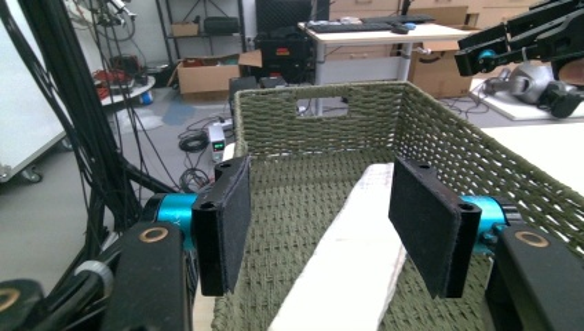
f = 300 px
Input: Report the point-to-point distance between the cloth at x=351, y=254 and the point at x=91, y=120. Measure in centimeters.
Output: 109.8 centimeters
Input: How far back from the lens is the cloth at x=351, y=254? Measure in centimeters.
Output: 29.6 centimeters
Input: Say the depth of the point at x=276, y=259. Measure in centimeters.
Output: 32.0 centimeters
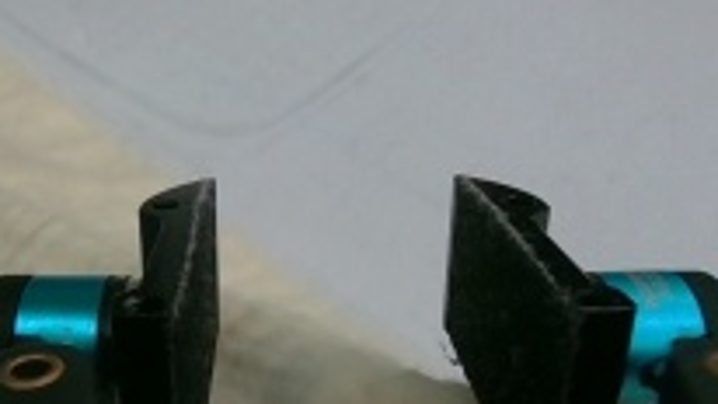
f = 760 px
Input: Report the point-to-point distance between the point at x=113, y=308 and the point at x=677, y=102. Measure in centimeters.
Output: 22.4 centimeters
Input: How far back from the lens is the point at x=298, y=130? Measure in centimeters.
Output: 22.8 centimeters
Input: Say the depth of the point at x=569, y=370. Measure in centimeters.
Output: 7.4 centimeters
